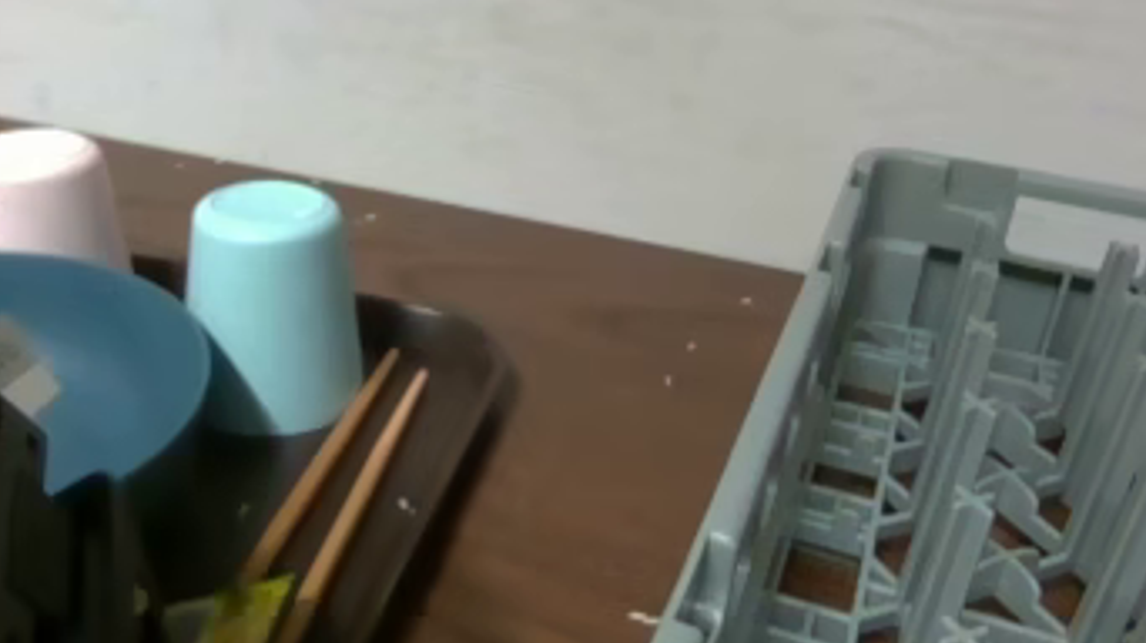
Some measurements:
estimated 3D distance, the white cup at [35, 175] to the pale blue-white bowl at [115, 333]	75 millimeters.
the light blue cup at [273, 296] width (real)	60 millimeters.
camera depth of the white cup at [35, 175]	440 millimeters.
the light blue cup at [273, 296] span	100 millimeters.
